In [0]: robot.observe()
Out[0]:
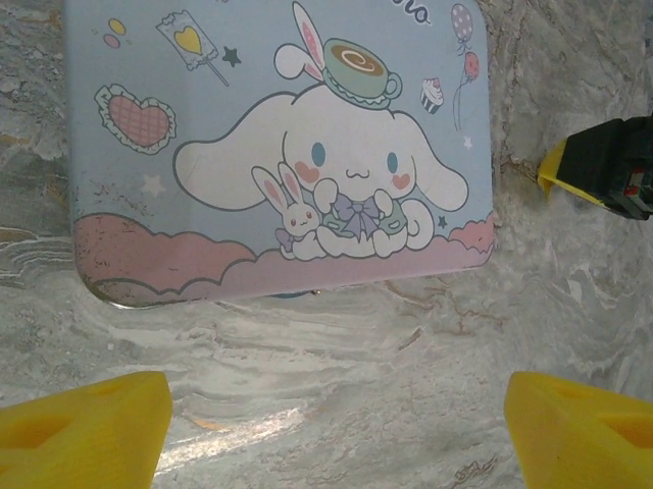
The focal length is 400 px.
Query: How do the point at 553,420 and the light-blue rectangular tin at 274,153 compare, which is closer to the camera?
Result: The point at 553,420
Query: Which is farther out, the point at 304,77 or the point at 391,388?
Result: The point at 391,388
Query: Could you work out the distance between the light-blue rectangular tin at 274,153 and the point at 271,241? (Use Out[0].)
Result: 0.029 m
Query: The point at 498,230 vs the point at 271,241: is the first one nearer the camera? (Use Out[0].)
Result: No
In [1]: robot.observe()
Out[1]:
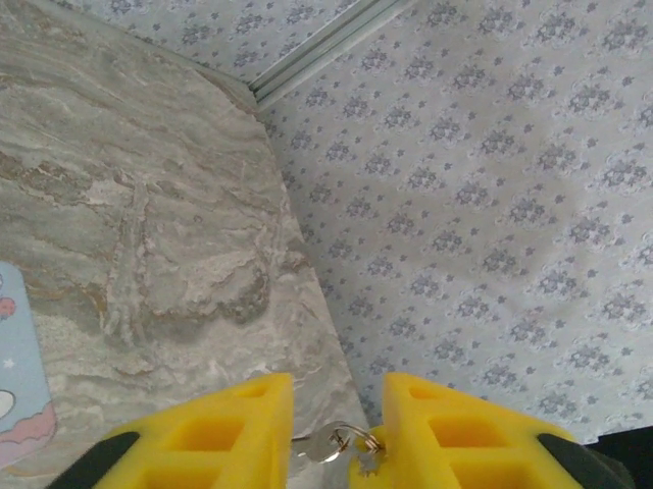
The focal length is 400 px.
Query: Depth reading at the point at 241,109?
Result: 0.715 m
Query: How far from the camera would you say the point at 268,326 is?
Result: 0.581 m
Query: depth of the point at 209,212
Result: 0.562 m
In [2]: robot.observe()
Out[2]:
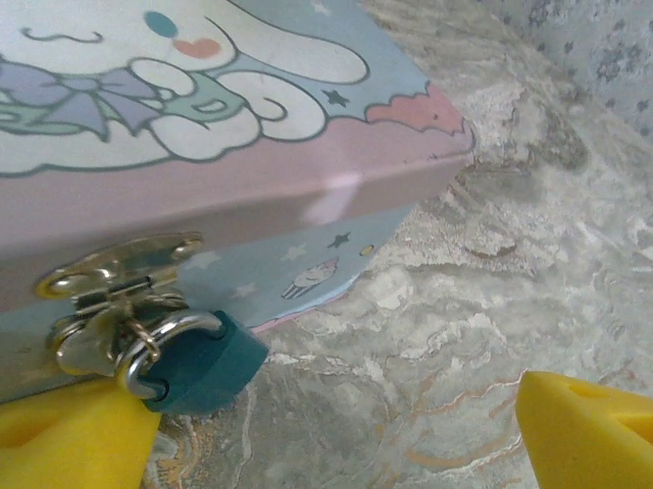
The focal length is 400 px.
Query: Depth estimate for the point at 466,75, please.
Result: 0.339 m
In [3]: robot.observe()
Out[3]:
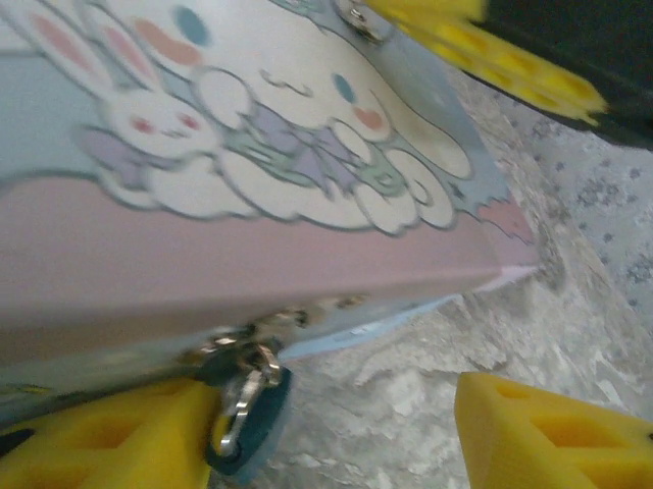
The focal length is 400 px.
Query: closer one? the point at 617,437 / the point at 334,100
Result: The point at 617,437
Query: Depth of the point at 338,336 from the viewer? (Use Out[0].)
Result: 0.232 m
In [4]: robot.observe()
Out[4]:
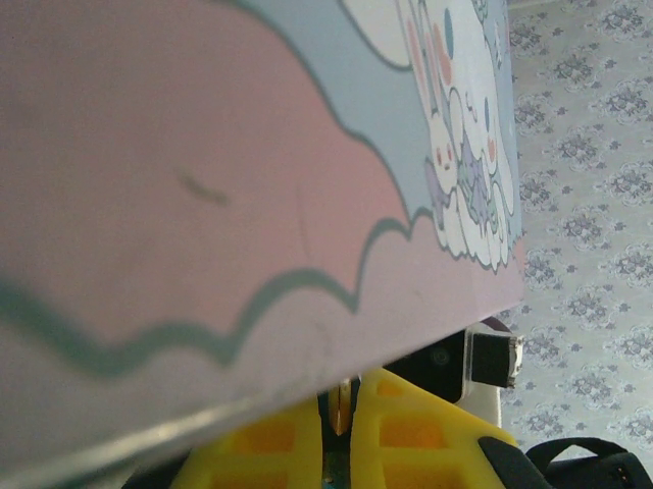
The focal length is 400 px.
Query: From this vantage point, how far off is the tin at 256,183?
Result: 0.055 m
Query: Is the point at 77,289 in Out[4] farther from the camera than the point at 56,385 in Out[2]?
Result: No
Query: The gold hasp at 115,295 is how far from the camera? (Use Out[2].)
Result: 0.063 m
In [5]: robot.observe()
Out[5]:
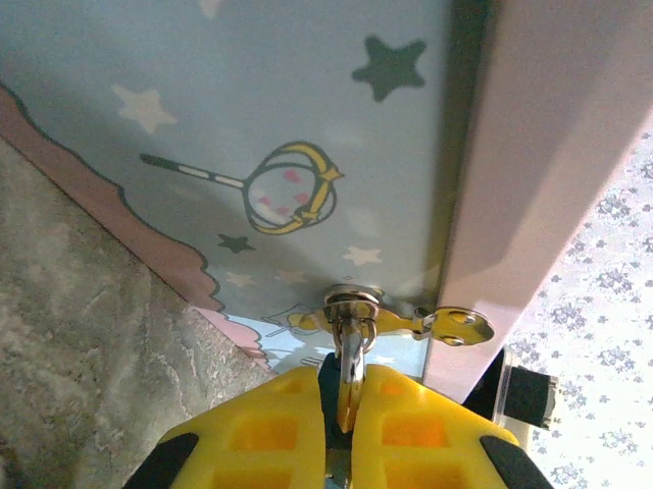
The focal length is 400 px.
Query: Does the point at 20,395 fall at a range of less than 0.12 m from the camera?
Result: Yes
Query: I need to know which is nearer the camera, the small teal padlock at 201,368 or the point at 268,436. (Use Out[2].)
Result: The small teal padlock at 201,368
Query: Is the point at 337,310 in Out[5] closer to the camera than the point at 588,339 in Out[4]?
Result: Yes
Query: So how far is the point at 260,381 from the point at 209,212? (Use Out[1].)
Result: 0.504 m
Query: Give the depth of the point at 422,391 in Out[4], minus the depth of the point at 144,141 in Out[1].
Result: -0.430 m
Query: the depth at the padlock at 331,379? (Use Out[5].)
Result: 0.087 m
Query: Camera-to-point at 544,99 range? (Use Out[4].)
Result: 0.580 m
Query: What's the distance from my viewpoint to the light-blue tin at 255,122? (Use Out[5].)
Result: 0.046 m
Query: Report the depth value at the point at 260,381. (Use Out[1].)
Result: 0.086 m
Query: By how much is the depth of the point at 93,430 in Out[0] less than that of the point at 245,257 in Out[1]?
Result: 0.524 m
